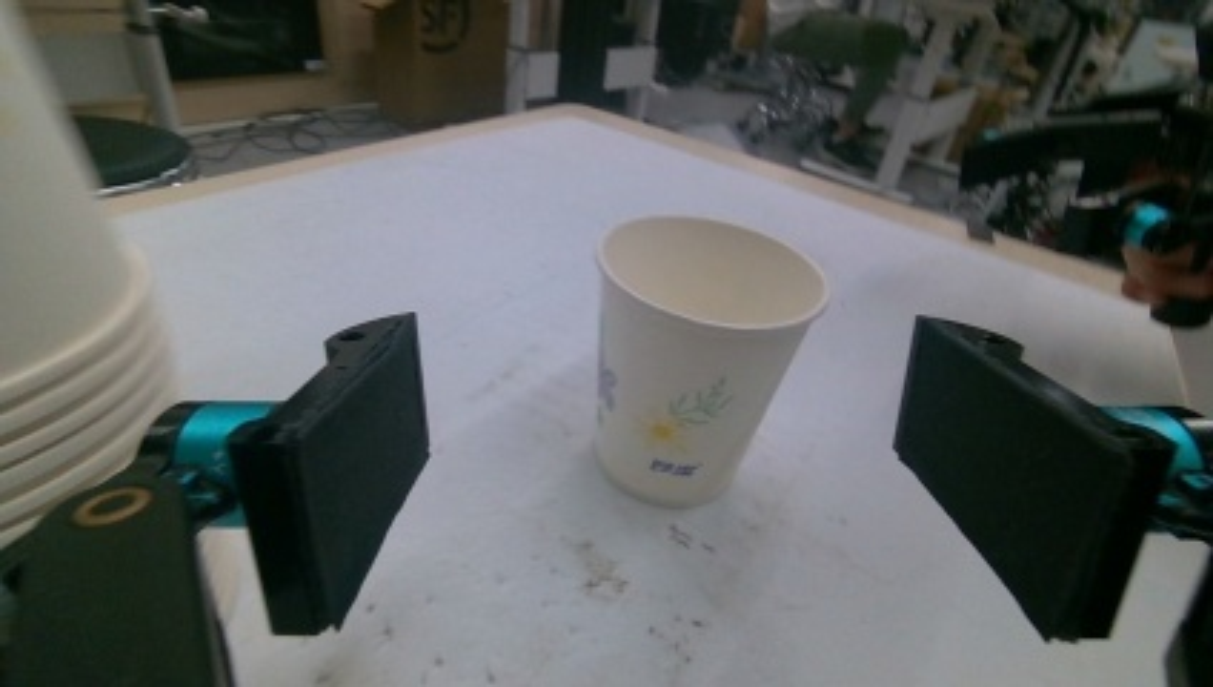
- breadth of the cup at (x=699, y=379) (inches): 2.3
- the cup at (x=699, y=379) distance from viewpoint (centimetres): 17.7
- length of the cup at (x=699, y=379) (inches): 3.8
